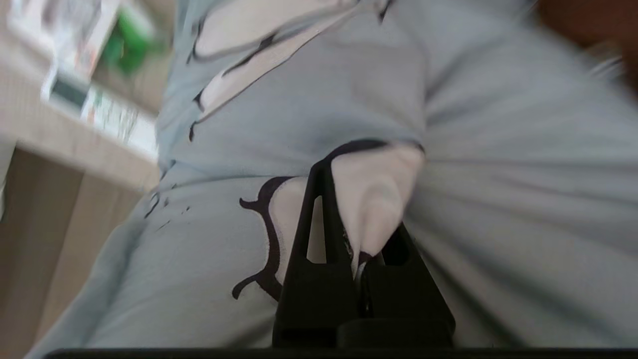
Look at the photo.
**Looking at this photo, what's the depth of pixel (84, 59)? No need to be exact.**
Its depth is about 17 in.

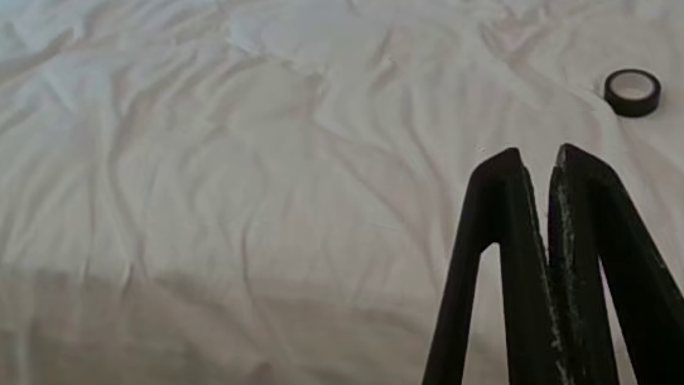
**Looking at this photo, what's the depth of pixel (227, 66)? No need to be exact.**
Its depth is about 34 in.

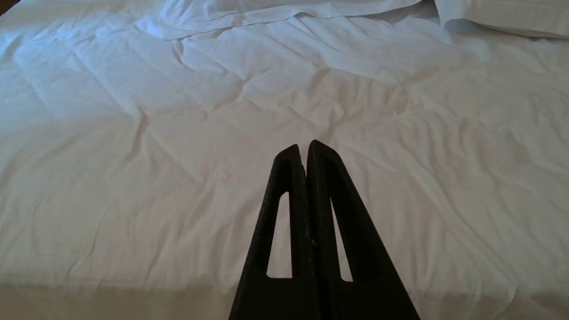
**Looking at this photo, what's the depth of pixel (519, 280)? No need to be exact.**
Its depth is about 18 in.

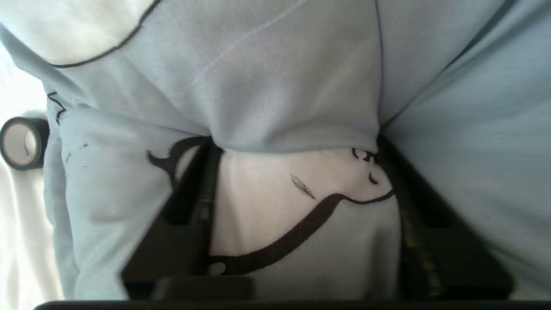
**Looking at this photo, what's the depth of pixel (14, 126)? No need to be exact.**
Its depth is about 11 in.

